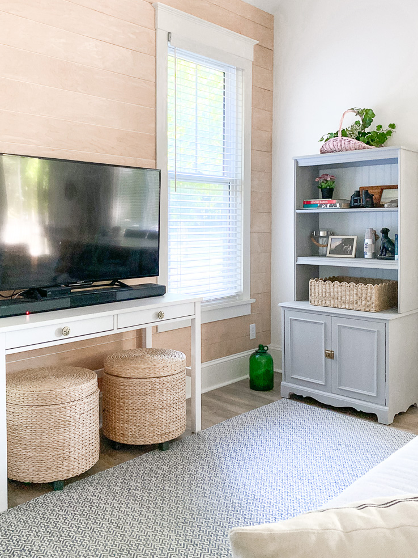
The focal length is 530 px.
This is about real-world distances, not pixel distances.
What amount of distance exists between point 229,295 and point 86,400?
1714 mm

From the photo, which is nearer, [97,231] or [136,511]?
[136,511]

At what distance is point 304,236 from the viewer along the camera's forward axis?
151 inches

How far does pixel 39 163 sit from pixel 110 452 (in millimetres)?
1498

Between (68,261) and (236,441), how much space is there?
1.31 meters

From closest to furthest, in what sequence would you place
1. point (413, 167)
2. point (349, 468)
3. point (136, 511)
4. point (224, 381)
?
1. point (136, 511)
2. point (349, 468)
3. point (413, 167)
4. point (224, 381)

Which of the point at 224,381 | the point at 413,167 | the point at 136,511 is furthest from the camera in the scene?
the point at 224,381

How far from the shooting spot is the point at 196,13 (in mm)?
3513

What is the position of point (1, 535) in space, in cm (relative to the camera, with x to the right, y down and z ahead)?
(-78, 96, 201)

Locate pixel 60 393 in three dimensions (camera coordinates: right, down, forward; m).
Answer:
(-0.64, 0.50, 2.32)

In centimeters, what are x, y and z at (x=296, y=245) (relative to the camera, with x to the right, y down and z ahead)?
(62, -23, 376)

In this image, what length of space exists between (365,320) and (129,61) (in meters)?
2.09

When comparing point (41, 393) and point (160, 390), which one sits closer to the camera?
point (41, 393)

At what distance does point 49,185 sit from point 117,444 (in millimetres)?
1378

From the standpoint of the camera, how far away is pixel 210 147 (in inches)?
146

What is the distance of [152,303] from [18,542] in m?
1.20

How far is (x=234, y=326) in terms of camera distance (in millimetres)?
3999

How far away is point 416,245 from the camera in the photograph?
3423 mm

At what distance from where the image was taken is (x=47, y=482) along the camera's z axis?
7.69 ft

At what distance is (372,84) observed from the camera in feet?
11.9

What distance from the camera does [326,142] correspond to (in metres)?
3.57

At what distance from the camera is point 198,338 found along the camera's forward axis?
3.00 metres
